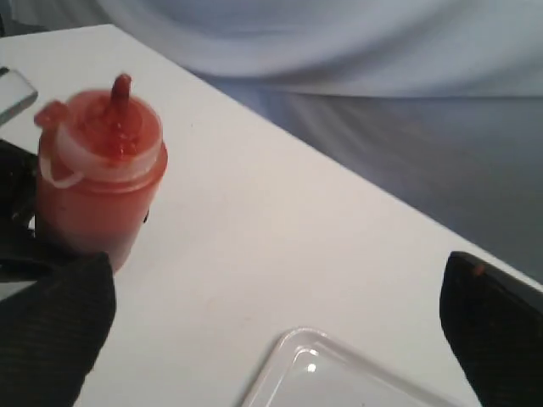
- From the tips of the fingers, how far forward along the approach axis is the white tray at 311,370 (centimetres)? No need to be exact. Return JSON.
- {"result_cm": 20}
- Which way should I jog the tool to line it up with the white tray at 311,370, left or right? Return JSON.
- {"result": "right"}
